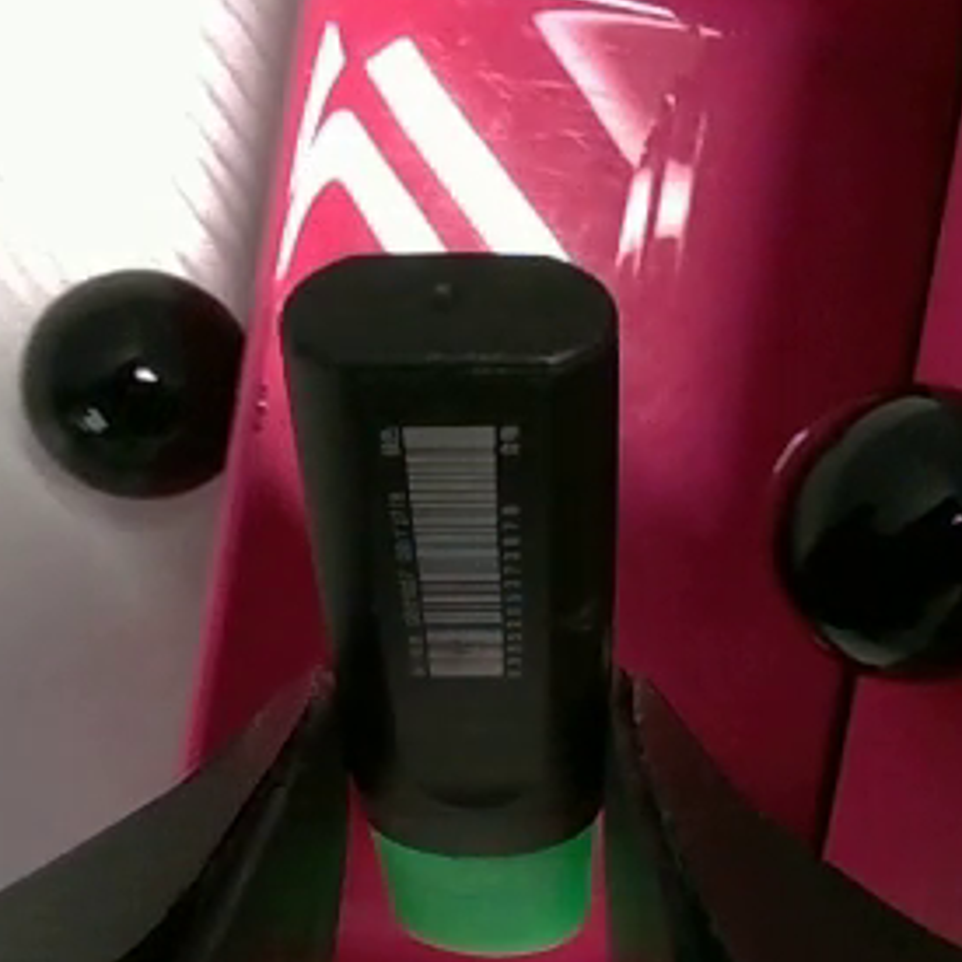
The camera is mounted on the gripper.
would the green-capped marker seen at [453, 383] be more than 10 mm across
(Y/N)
Y.
